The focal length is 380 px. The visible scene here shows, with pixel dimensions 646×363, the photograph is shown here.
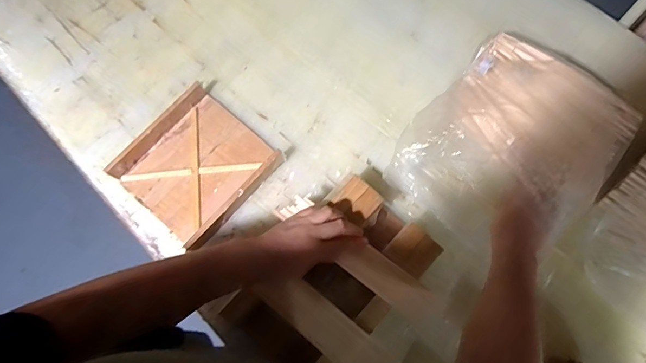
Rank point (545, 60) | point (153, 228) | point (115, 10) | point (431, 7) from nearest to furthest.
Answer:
point (545, 60) < point (153, 228) < point (431, 7) < point (115, 10)

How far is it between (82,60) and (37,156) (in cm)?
139.7

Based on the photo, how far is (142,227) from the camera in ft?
2.056

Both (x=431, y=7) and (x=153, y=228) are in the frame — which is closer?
(x=153, y=228)

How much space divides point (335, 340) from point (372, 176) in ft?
0.845

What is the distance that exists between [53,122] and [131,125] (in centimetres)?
13.7

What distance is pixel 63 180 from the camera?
6.413 feet

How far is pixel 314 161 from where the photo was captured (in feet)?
2.101

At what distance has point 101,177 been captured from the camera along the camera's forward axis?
672 millimetres

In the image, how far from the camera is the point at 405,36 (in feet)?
2.261

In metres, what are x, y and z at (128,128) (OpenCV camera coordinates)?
(-0.334, -0.091, 0.690)

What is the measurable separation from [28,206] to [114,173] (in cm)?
168.4

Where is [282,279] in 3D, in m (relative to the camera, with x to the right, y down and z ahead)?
(-0.050, 0.123, 0.482)

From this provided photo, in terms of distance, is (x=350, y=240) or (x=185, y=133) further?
(x=185, y=133)

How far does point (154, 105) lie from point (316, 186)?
1.077ft

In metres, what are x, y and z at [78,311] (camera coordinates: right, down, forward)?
(-0.233, 0.126, 0.385)

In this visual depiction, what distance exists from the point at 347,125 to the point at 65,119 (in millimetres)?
497

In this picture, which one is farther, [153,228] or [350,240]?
[153,228]

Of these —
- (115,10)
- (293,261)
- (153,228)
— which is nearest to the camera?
(293,261)

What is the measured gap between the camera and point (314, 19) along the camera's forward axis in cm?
72.3

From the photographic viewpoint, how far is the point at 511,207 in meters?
0.469

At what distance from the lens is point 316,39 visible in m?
0.707

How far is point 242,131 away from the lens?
25.91 inches
